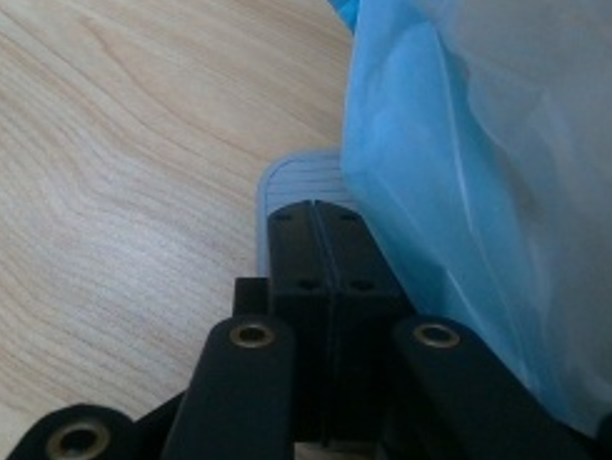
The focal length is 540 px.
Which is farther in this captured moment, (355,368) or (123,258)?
(123,258)

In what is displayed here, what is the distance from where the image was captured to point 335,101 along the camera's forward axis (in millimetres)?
163

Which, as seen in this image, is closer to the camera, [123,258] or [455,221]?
[455,221]

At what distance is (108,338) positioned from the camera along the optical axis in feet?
0.368

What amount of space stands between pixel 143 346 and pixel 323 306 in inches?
2.03

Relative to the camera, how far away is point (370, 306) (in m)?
0.080

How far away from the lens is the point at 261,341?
2.84 inches

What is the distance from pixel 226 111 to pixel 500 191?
0.270 feet

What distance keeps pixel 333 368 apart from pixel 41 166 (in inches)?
3.75

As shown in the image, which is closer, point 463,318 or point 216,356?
point 216,356

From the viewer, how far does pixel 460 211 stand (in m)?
0.099

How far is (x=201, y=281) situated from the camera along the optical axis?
0.405ft

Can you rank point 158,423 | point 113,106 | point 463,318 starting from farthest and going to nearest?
point 113,106 > point 463,318 > point 158,423

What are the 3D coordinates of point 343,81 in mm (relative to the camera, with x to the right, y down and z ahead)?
(11, -46, 168)

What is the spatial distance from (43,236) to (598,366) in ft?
0.382

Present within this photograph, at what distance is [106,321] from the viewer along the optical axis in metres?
0.114

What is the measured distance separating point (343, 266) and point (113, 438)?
4.4cm

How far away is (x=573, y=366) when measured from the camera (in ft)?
0.329

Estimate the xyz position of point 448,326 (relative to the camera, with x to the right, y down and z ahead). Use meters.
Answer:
(0.020, 0.013, 0.078)

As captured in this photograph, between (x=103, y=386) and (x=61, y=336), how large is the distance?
1.5 centimetres

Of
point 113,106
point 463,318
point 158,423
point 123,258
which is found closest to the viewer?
point 158,423

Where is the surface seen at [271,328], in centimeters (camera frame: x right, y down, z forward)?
(-0.5, 1.3, 7.4)

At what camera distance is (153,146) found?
142 millimetres
